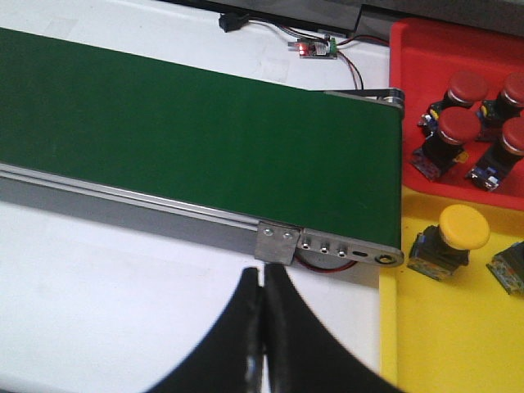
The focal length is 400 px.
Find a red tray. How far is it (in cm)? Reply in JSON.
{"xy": [430, 49], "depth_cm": 52.2}
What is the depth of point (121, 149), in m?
0.335
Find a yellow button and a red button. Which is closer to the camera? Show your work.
Yellow button: pixel (464, 228), depth: about 30.9 cm
Red button: pixel (468, 86), depth: about 39.2 cm
Depths: 30.9 < 39.2
Closer: yellow button
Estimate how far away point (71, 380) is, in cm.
30.4
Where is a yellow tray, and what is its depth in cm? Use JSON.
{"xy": [452, 333], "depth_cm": 34.1}
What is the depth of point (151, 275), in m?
0.352
